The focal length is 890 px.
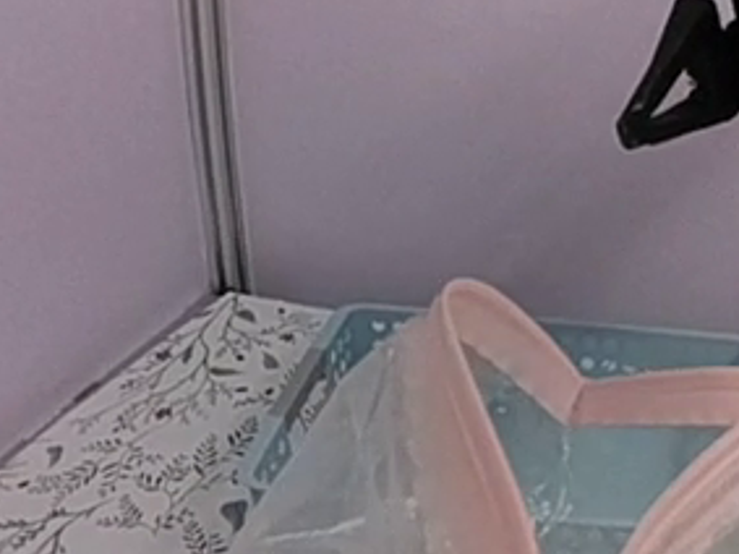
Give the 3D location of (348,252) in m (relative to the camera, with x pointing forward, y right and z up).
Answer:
(0.851, -0.020, 0.024)

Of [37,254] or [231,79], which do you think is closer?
[37,254]

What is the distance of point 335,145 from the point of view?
0.813 meters

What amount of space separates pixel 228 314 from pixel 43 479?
261 mm

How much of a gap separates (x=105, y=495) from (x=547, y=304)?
0.413 meters

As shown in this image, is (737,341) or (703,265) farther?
(703,265)

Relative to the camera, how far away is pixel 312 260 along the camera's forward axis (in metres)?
0.872

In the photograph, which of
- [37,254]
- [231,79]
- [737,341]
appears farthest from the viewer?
[231,79]

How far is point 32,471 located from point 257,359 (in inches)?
8.37

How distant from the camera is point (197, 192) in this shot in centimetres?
86.5

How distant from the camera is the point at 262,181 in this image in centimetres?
86.3

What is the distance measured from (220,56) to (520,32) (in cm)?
28.9

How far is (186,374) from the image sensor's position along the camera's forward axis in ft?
2.385

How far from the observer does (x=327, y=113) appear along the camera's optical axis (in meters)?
0.803

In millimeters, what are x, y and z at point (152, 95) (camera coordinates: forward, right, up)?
(782, -197, 163)

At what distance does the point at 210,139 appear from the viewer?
0.849 meters

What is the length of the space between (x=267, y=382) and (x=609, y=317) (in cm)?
30.1

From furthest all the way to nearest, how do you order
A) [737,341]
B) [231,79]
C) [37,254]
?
1. [231,79]
2. [37,254]
3. [737,341]

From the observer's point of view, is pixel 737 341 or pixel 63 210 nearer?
pixel 737 341

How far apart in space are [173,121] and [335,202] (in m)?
0.171

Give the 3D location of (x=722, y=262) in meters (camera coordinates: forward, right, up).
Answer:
(0.697, 0.290, 0.015)

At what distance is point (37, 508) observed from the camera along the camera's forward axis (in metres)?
0.575

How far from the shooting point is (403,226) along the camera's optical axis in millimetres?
815
